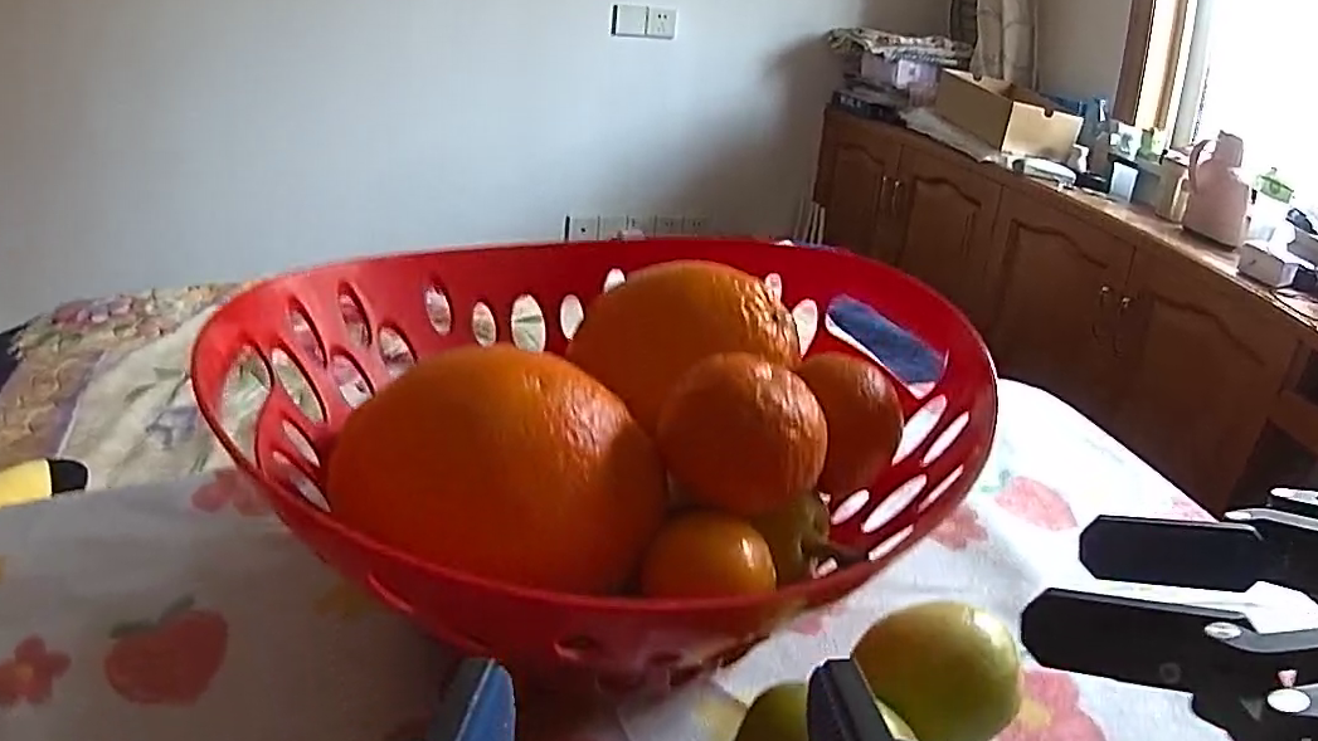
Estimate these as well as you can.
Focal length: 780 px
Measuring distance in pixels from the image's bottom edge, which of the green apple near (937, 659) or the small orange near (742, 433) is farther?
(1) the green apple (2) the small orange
2
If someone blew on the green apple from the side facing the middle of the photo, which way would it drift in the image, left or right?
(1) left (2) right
2
